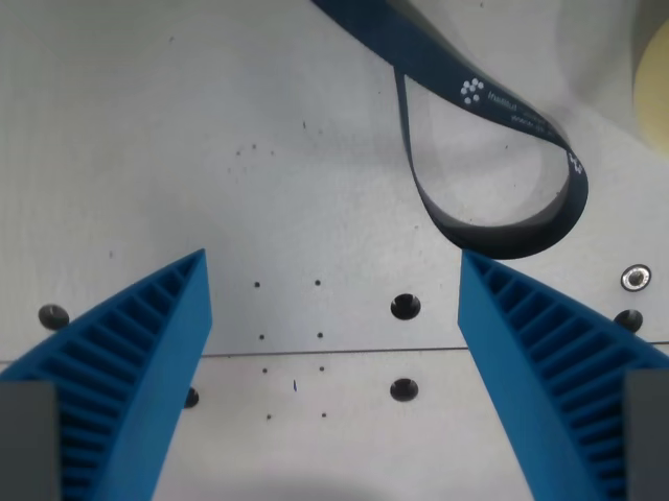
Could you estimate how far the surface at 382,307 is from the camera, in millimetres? about 382 millimetres
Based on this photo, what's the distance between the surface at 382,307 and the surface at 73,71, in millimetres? about 211 millimetres
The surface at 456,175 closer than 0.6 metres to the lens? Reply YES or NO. YES
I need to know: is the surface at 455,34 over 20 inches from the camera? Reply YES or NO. NO
